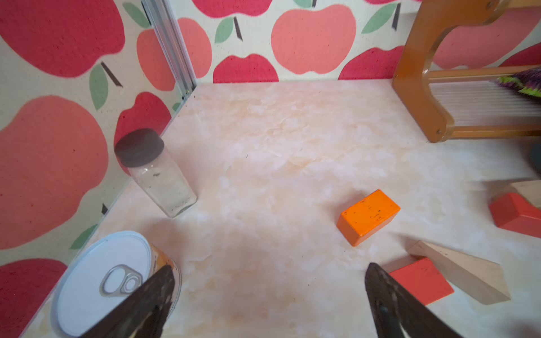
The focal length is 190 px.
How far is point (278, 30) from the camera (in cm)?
43.1
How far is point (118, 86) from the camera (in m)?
0.35
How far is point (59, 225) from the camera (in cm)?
25.2
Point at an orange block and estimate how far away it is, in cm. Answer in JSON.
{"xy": [372, 213], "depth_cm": 20.3}
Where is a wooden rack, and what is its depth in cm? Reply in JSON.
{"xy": [472, 108], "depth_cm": 33.9}
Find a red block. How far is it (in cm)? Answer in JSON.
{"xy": [419, 277], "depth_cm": 17.5}
